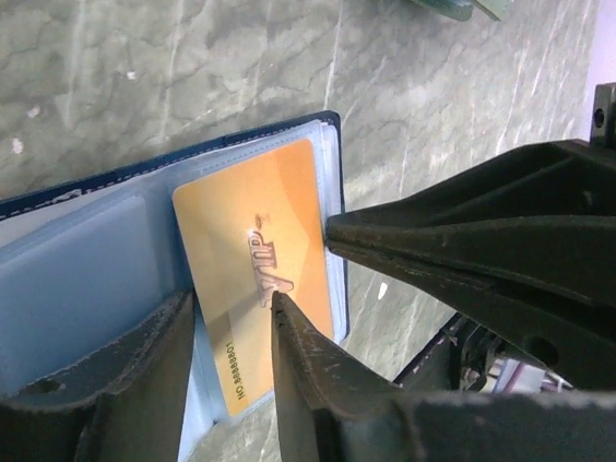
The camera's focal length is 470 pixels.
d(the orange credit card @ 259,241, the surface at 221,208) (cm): 1.9
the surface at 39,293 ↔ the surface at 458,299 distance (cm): 11.6
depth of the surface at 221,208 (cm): 13.8
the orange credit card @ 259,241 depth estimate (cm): 15.1
